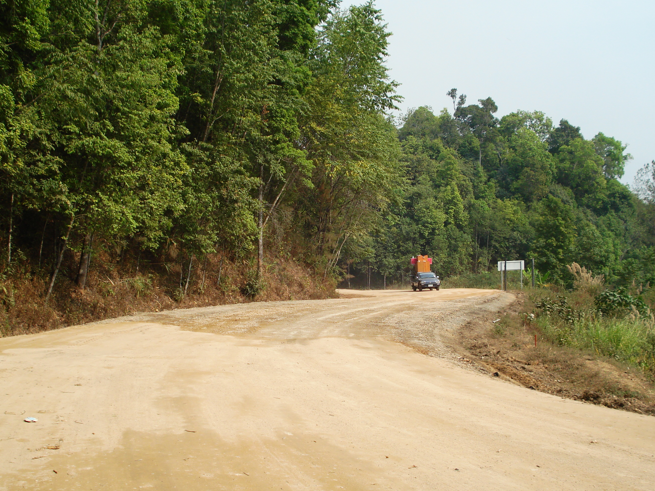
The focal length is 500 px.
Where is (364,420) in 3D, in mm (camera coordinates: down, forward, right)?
(1986, 5698, 417)

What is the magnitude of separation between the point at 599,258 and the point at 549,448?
39.0m

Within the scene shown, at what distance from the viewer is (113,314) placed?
1497 cm

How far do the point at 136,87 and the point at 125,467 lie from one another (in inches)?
443

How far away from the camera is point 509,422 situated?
19.1 ft

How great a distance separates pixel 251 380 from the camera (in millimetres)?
7246

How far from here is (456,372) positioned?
873 cm

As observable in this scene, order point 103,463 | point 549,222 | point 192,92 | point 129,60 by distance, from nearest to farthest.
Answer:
point 103,463
point 129,60
point 192,92
point 549,222

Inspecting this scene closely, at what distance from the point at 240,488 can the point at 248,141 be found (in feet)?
61.0

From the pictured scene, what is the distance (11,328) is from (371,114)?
2099 cm

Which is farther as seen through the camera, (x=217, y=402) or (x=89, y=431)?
(x=217, y=402)

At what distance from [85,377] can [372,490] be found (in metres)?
4.78

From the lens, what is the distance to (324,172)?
94.1ft

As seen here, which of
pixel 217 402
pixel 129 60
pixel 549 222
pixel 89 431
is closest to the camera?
pixel 89 431

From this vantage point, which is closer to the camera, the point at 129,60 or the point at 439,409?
the point at 439,409

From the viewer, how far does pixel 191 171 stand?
17046mm

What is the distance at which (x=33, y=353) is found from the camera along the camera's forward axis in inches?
336

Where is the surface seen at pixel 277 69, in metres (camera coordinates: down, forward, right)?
(-7.40, 20.90, -2.09)

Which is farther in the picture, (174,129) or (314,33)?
(314,33)

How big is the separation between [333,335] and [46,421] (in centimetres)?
748

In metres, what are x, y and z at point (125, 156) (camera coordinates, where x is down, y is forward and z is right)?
(-2.26, 12.70, -5.09)

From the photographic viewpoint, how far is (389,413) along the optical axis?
600 cm

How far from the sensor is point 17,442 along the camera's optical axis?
452 centimetres
